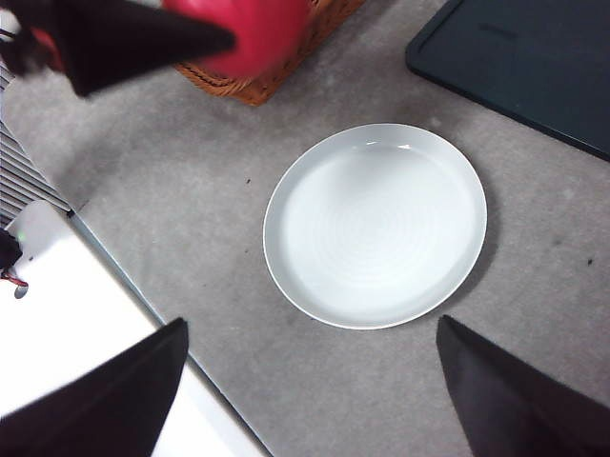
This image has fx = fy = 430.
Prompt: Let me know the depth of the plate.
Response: The camera is 0.366 metres from the plate.

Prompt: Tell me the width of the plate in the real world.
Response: Close to 0.185 metres.

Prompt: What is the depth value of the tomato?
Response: It's about 0.231 metres away.

